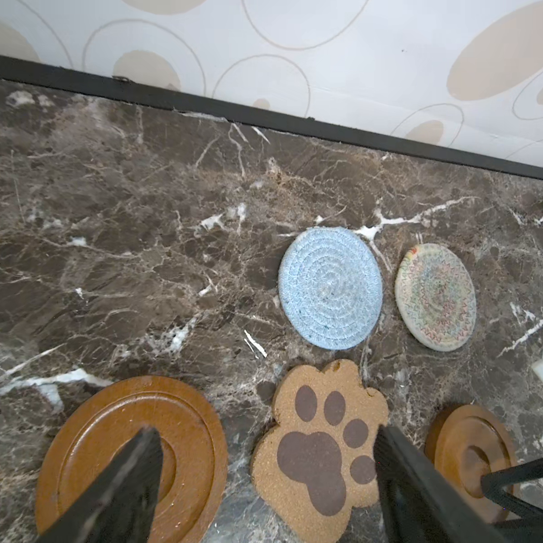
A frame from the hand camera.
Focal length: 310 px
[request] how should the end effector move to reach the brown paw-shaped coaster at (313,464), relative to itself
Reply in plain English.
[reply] Head 1.4 inches to the right, 5.5 inches down and 3.3 inches forward.
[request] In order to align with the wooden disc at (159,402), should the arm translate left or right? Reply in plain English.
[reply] Easy: left.
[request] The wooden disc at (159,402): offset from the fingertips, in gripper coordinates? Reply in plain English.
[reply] The TCP reaches the wooden disc at (159,402) after a tool-frame translation of 2.8 inches to the left, 2.9 inches down and 3.3 inches forward.
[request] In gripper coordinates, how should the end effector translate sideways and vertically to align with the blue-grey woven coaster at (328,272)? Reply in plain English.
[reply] The alignment correction needed for the blue-grey woven coaster at (328,272) in the gripper frame is 2.2 inches to the right and 1.5 inches down.
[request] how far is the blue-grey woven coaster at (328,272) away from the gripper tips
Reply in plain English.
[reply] That's about 7.8 inches.
